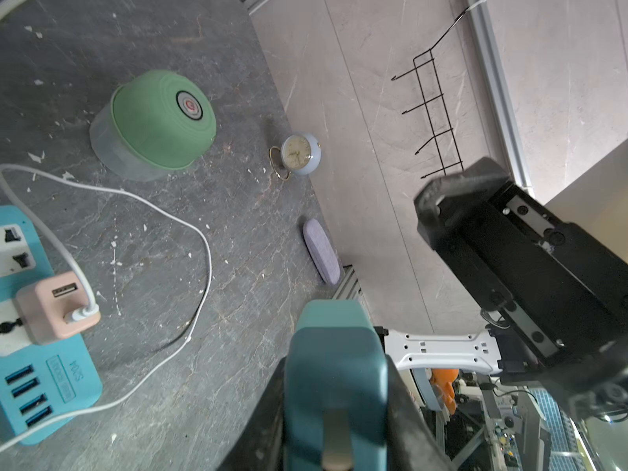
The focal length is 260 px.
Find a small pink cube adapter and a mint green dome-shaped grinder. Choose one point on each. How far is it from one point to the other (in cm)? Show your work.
Small pink cube adapter: pixel (55, 310), depth ≈ 17.3 cm
Mint green dome-shaped grinder: pixel (155, 121), depth ≈ 24.5 cm
Offset in the image plane ≈ 14.3 cm
Depth offset = 24.5 - 17.3 = 7.2 cm
Distance = √(offset in the image plane² + depth offset²) = √(14.3² + 7.2²) = 16.0 cm
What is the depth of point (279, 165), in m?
0.596
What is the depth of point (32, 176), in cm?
23.4
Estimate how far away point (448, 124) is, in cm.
62.0
